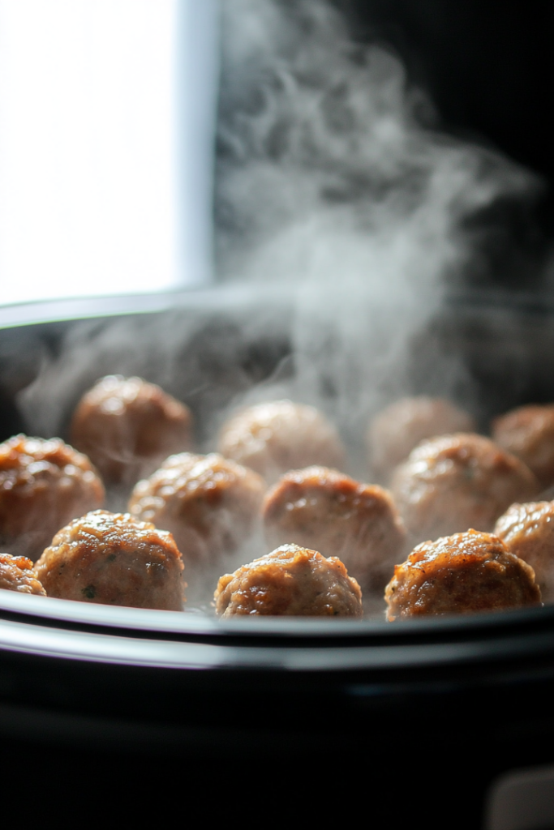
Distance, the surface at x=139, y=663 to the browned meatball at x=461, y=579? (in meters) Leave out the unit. 0.102
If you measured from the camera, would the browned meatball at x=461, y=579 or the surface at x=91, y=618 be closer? surface at x=91, y=618
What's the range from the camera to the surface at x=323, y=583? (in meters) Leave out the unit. 0.303
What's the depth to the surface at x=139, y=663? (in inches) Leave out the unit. 9.5
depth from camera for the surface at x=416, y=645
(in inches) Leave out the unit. 9.6
